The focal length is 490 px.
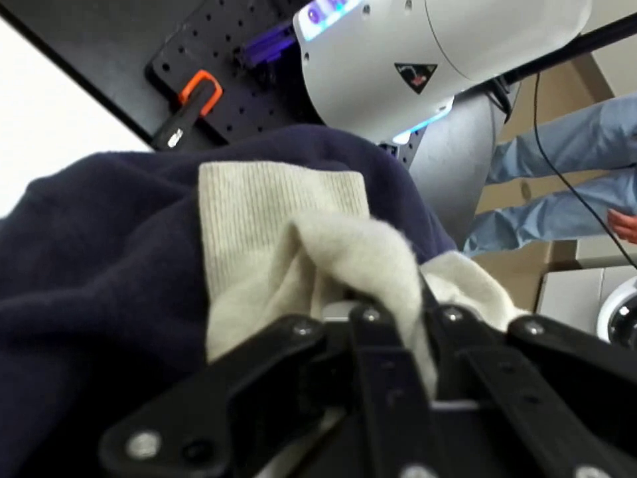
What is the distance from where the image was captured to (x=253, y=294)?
0.535 feet

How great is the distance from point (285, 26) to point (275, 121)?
0.115 metres

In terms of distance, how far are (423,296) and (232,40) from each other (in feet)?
1.566

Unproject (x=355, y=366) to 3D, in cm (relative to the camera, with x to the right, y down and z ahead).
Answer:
(0.8, 2.6, 9.9)

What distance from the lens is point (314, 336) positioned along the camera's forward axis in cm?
11.9

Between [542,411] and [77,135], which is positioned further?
[77,135]

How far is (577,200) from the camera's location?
147.7cm

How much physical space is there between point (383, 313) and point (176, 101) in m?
0.418

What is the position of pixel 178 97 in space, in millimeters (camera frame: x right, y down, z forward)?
(-140, -141, 480)

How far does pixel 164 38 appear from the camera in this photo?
495 mm

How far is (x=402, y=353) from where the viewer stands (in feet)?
0.340

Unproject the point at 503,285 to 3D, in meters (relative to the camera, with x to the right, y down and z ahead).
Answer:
(0.885, 0.221, 2.381)

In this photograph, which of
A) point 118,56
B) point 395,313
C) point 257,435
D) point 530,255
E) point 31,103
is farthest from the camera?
point 530,255

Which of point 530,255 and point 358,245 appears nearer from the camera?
point 358,245

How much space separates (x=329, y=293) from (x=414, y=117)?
0.456 meters

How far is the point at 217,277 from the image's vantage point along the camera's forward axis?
0.542ft

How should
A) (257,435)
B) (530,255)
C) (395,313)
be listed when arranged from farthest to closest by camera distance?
(530,255), (395,313), (257,435)

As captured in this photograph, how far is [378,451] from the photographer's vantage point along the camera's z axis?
0.074 meters

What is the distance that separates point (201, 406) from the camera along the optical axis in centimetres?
9.1

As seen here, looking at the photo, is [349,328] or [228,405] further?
[349,328]

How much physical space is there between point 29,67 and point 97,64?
162 mm

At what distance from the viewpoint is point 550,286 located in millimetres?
2535

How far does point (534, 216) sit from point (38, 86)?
152.9 centimetres
